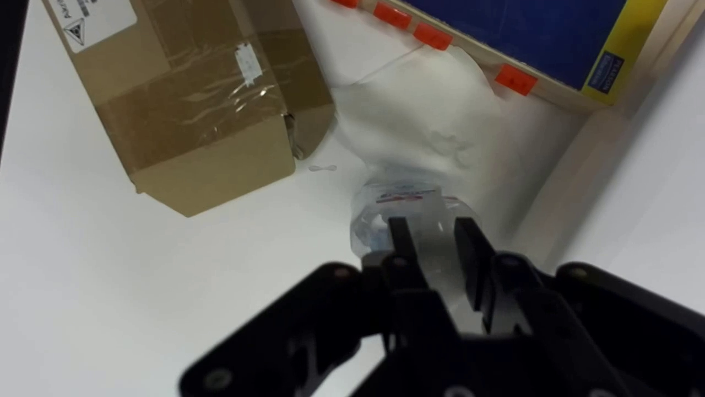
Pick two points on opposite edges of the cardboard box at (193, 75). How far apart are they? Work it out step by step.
Real size ~ 14.3 cm
Opposite edges: (99, 116), (303, 30)
Size in the image = sqrt((303 - 99)**2 + (116 - 30)**2) = 221 px
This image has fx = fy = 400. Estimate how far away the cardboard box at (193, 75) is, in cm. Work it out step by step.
Depth = focal length * real size / size in the image = 400 * 14.3 / 221 = 25.9 cm
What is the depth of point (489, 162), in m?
0.322
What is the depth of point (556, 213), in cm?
27.2
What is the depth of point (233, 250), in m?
0.332
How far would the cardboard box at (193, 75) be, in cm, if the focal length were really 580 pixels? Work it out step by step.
Depth = focal length * real size / size in the image = 580 * 14.3 / 221 = 37.5 cm
